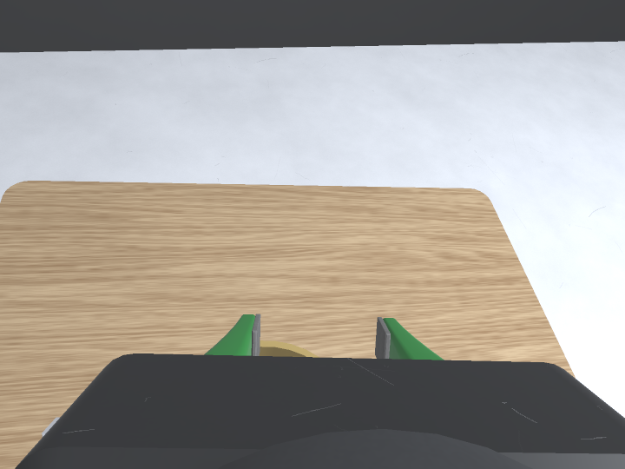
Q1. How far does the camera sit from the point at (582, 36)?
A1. The camera is 787mm from the point at (582, 36).

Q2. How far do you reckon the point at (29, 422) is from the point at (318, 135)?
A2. About 309mm.

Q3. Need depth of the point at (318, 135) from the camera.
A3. Looks like 431mm.

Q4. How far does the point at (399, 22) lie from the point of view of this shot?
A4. It's 649mm away.

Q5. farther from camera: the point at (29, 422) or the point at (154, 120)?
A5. Farther: the point at (154, 120)

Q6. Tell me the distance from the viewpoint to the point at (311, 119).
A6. That's 444mm.

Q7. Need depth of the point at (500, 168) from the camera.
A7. 449mm from the camera.

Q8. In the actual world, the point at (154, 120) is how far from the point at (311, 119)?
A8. Looks like 143mm.

